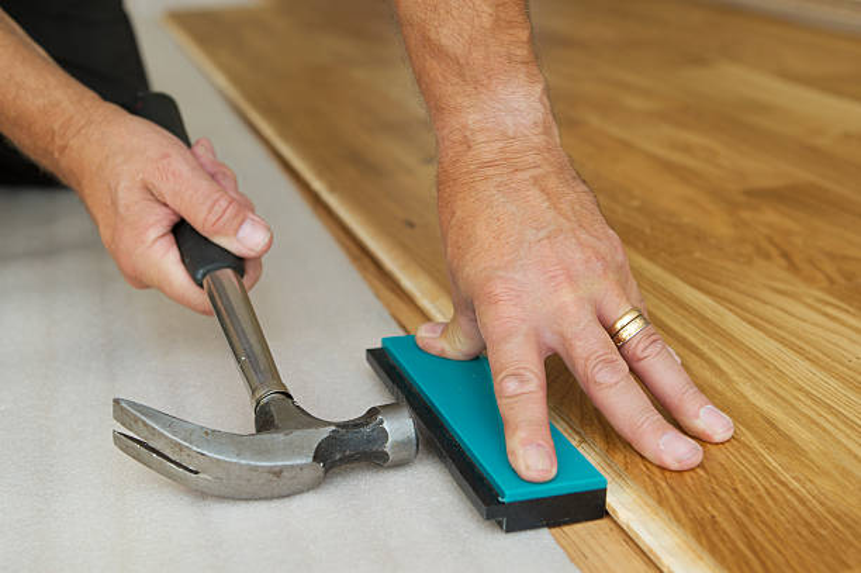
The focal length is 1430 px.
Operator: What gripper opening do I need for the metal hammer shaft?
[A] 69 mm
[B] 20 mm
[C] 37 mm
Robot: B
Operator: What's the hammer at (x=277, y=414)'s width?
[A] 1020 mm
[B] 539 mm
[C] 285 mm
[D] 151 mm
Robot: D
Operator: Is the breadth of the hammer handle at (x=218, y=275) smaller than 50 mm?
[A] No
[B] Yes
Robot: B
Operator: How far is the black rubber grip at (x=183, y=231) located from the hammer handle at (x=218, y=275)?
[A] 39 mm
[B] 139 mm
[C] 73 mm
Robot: A
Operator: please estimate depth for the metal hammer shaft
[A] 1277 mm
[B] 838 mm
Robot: B
